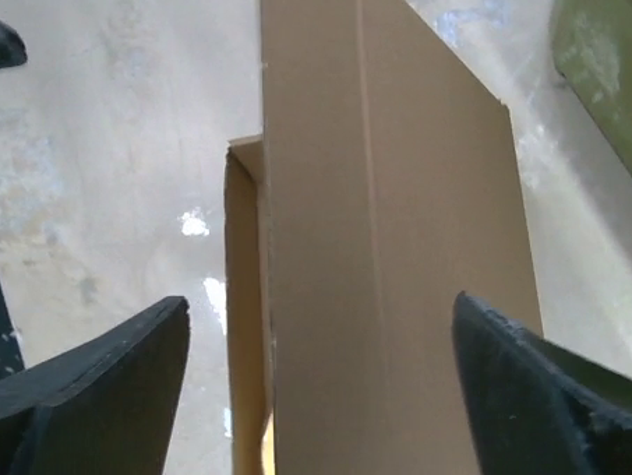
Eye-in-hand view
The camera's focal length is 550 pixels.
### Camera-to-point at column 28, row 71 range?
About 495 millimetres.

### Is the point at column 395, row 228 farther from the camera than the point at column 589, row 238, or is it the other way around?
Farther: the point at column 589, row 238

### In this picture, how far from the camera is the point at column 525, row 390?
The depth is 94 millimetres.

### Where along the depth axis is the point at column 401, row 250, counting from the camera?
182 millimetres.

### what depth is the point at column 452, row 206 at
Approximately 234 millimetres.

